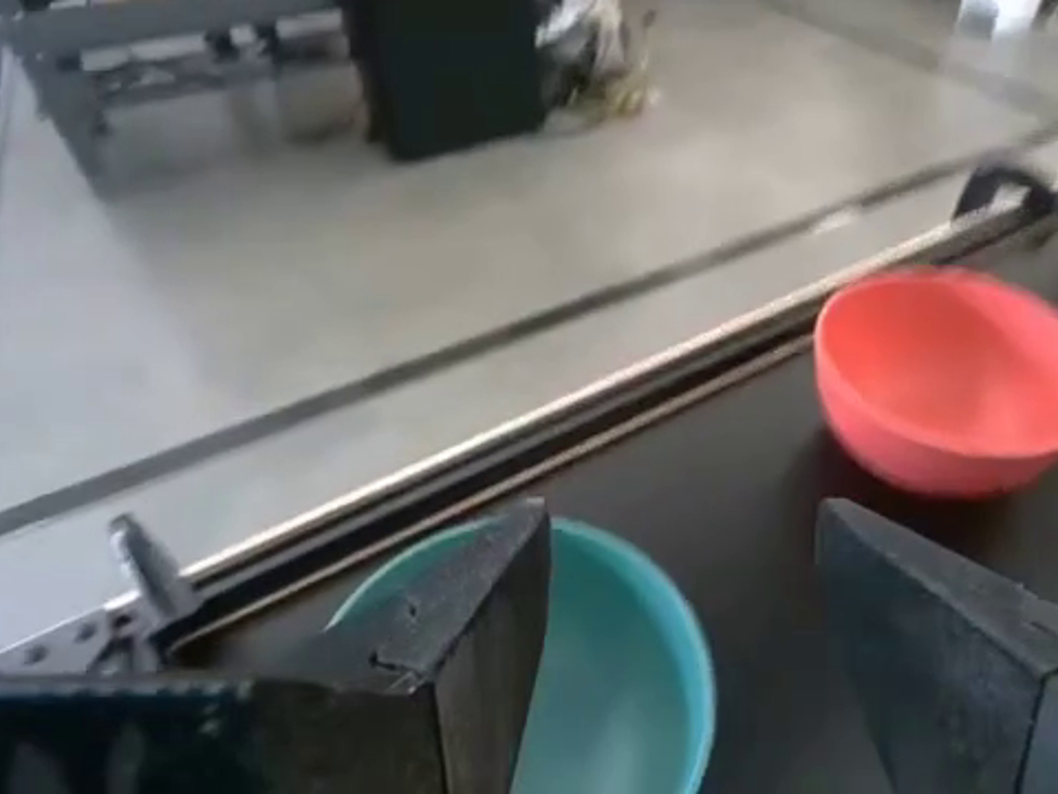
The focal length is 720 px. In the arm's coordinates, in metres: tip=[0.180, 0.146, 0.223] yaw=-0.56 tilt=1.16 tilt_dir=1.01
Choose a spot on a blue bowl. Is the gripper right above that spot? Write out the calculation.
Blue bowl: pixel (618, 739)
Spot straight below the gripper: below the picture
Offset right in the picture ≈ -0.014 m
Offset up in the picture ≈ 0.058 m
Picture right, in the arm's axes = (cos(yaw), sin(yaw)) = (cos(-0.56), sin(-0.56)) = (0.847, -0.531)
Picture up, in the arm's axes = (-sin(yaw), cos(yaw)) = (0.531, 0.847)
Move = offset right · picture right + offset up · picture up = -0.014 · (0.847, -0.531) + 0.058 · (0.531, 0.847) = (0.019, 0.057) m
Target = tip + move = (0.180, 0.146) + (0.019, 0.057) = (0.199, 0.203) m
Length of the move = √(0.019² + 0.057²) = 0.060 m
Lined up (within 0.02 m)? 0.060 ≥ 0.02, so no
